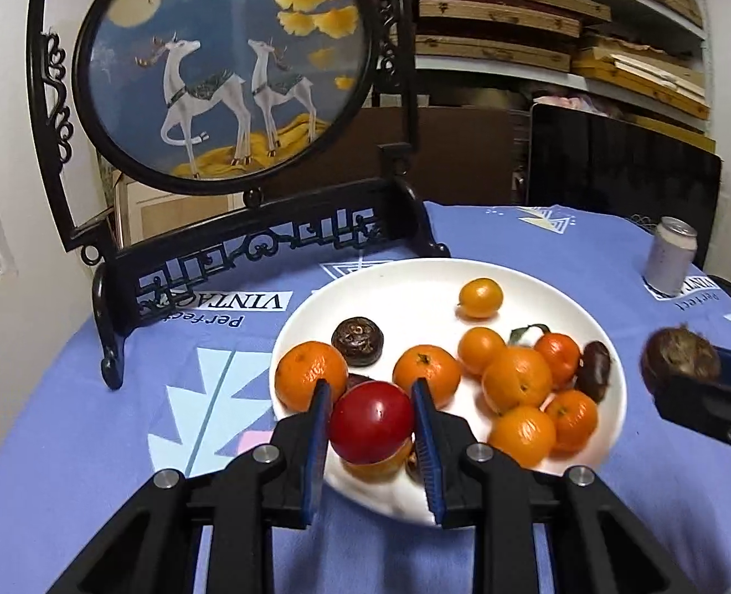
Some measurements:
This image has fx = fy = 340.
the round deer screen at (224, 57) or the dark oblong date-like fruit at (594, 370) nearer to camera dark oblong date-like fruit
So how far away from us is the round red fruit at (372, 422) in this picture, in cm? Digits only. 10.9
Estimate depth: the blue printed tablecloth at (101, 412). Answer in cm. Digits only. 22.1
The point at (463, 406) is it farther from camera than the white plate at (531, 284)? no
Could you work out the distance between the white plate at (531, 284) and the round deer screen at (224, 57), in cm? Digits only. 35.8
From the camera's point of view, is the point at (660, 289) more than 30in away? no
